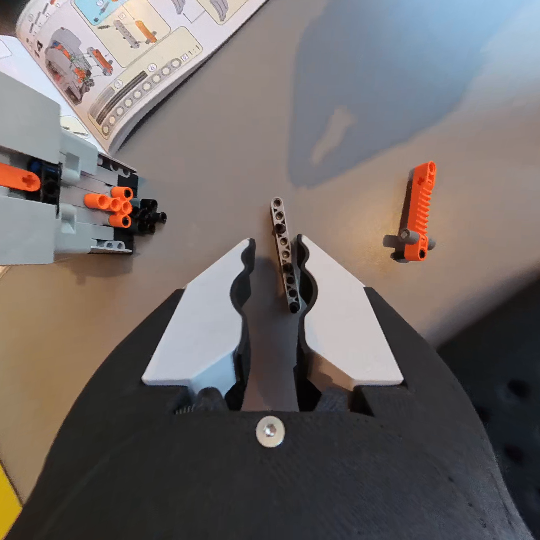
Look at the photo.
The picture puts the spot at pixel x=139, y=243 at a depth of 17.5 centimeters.
Between the spot at pixel x=197, y=216 and the spot at pixel x=83, y=206, the one lying at greater depth is the spot at pixel x=197, y=216.
Straight-line distance, the spot at pixel x=197, y=216 to the spot at pixel x=152, y=306: 7.1 centimeters.
The distance from the camera to the spot at pixel x=152, y=306 is 17.5 centimeters.
The estimated depth of the spot at pixel x=357, y=156 from the camera is 14.5 centimeters.
Looking through the camera, the spot at pixel x=494, y=93 is about 12.9 centimeters away.
The estimated depth of the spot at pixel x=504, y=119 from the camera is 12.9 centimeters.
